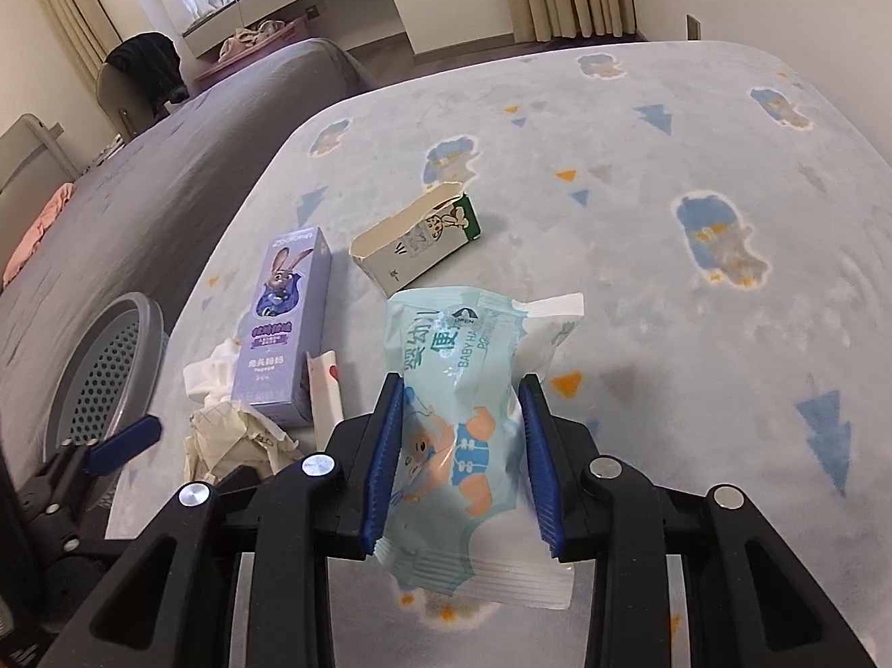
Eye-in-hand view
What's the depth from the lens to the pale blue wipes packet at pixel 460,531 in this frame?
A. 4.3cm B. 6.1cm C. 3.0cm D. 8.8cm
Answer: D. 8.8cm
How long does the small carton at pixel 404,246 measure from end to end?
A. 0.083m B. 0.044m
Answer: A. 0.083m
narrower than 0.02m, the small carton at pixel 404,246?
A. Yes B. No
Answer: B. No
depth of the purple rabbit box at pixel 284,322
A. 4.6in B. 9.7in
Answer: B. 9.7in
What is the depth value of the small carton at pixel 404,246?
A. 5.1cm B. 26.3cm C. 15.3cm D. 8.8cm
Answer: B. 26.3cm
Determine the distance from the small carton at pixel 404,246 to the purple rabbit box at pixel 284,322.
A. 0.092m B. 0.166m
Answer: A. 0.092m
